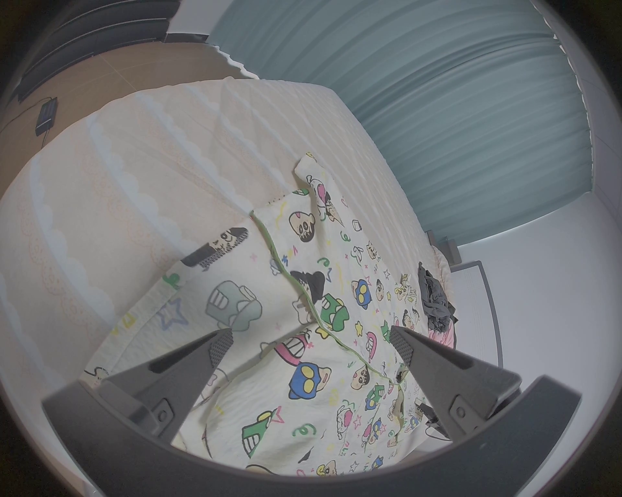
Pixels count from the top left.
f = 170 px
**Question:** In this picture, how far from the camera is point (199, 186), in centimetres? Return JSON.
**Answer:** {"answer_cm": 14.1}

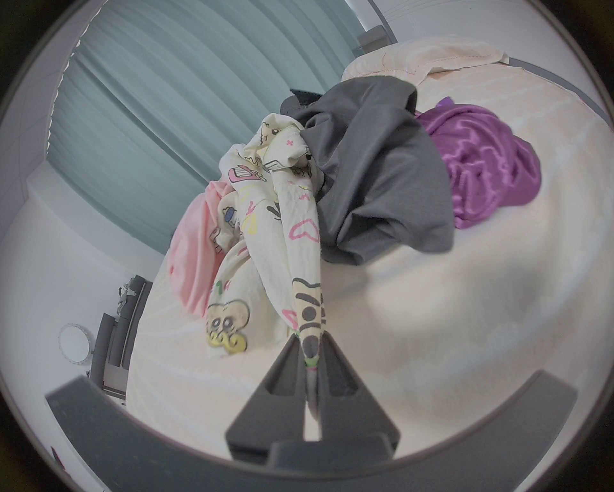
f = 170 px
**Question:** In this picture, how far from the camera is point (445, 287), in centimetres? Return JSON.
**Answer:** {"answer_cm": 8.1}

